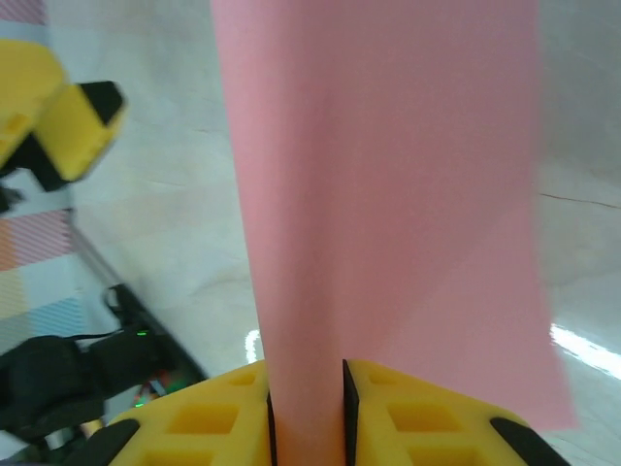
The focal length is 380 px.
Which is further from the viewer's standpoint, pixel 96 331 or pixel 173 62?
pixel 96 331

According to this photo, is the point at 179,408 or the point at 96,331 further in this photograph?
the point at 96,331

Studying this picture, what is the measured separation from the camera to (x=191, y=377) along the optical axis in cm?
38.4

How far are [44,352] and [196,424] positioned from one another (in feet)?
1.203

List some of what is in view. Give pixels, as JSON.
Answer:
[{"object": "paper", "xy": [388, 195]}]

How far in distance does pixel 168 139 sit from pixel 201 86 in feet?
0.224

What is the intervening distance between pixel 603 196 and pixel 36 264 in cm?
71.4

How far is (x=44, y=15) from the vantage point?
0.453 metres

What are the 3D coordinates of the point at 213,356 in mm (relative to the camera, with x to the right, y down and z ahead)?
(-85, 113, 351)

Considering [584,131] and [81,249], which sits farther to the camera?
[81,249]

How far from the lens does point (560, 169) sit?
0.422 ft

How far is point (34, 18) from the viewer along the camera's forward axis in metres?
0.464

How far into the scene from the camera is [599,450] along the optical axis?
0.142 metres

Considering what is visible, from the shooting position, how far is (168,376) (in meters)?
0.424

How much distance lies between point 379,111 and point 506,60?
5.4 cm

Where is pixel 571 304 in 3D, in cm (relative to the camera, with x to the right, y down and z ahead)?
(9.6, 2.5, 13.6)

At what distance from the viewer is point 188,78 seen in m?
0.271

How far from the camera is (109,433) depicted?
0.060 meters
